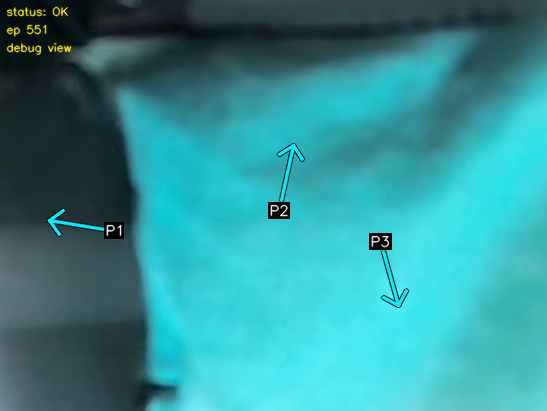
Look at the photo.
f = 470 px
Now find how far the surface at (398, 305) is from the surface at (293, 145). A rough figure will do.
3cm.

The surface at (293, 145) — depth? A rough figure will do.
8cm.

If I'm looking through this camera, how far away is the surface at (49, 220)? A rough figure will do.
6cm.

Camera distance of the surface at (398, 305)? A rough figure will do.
8cm.

